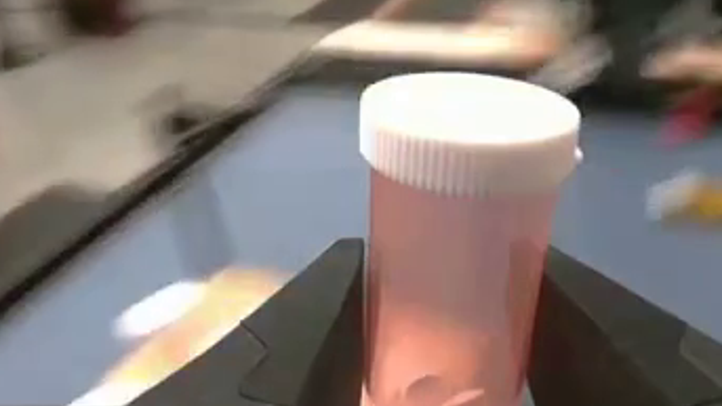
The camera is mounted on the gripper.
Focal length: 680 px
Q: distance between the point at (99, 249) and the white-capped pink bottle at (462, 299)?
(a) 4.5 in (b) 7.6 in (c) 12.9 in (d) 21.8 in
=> (d) 21.8 in
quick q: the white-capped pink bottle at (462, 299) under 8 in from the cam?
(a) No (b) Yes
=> (b) Yes
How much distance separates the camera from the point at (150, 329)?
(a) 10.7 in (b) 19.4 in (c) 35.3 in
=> (b) 19.4 in
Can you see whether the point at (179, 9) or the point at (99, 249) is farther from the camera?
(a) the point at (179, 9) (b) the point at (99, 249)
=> (a) the point at (179, 9)
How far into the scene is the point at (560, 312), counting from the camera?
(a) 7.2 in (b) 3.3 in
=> (b) 3.3 in
